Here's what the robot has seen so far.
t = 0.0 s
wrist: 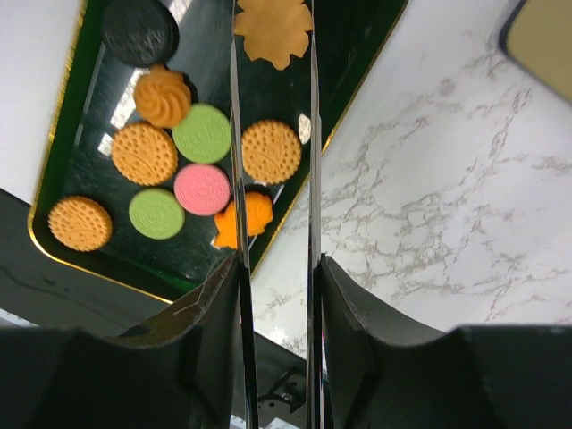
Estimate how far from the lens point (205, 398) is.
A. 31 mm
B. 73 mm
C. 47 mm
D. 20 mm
B

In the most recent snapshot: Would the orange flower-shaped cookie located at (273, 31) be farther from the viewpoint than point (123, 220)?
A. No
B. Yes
A

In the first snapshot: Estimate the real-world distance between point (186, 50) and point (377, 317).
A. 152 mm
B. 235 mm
B

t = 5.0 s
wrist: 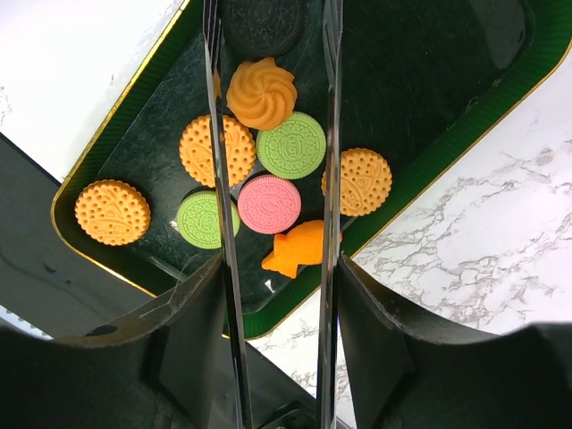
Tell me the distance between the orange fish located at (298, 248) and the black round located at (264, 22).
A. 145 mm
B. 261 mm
A

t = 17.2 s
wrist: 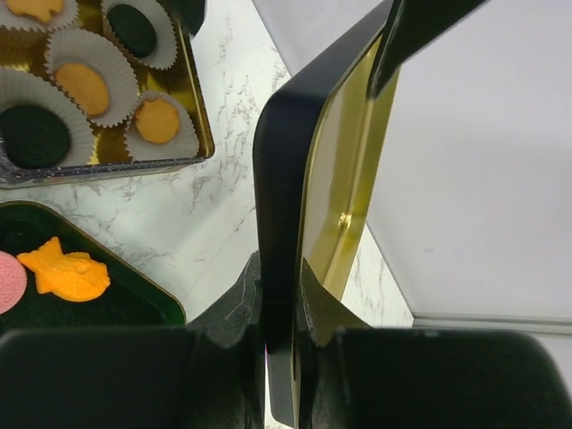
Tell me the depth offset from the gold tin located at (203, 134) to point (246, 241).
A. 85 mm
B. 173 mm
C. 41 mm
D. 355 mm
A

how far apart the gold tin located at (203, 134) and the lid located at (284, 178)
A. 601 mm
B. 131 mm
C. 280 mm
C

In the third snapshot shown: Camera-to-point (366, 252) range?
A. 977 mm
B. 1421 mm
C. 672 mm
C

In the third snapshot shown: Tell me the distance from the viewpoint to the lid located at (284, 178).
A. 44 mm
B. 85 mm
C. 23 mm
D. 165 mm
B

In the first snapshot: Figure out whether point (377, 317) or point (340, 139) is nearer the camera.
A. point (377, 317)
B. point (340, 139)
A

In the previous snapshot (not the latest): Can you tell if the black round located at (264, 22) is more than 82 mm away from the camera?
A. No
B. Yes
B

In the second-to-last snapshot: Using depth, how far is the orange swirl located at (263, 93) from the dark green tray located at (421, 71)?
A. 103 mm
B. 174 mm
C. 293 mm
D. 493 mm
A

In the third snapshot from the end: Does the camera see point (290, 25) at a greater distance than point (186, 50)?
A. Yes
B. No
B

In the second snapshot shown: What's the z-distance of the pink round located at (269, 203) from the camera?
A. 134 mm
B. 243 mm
B

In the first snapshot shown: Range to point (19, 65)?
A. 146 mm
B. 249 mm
B

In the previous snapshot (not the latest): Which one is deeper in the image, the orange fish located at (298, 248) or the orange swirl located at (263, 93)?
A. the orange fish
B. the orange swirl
A

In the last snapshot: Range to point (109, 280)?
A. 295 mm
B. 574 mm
A

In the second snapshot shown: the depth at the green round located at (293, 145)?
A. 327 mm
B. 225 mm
B

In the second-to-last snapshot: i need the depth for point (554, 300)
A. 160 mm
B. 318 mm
B

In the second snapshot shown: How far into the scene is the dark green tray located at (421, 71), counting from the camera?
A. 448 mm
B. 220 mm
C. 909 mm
B

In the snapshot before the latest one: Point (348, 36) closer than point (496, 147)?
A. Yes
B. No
A

